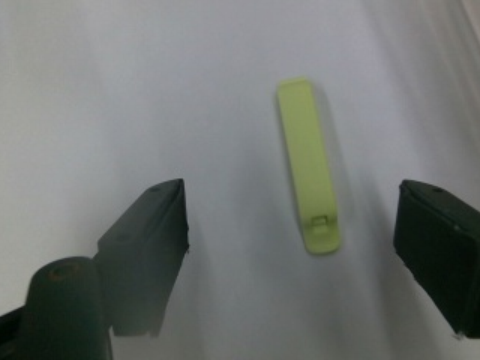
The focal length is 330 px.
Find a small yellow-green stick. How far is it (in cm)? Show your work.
Pixel: (299, 111)
Edge pixels: (294, 78), (325, 252)
Size in pixels = √((325 - 294)² + (252 - 78)²) = 177 px
Real size ≈ 6.8 cm
Distance = focal length × real size / size in pixels = 330 × 6.8 / 177 = 12.7 cm
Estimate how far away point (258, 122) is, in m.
0.135
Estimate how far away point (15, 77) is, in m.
0.153
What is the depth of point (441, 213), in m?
0.076
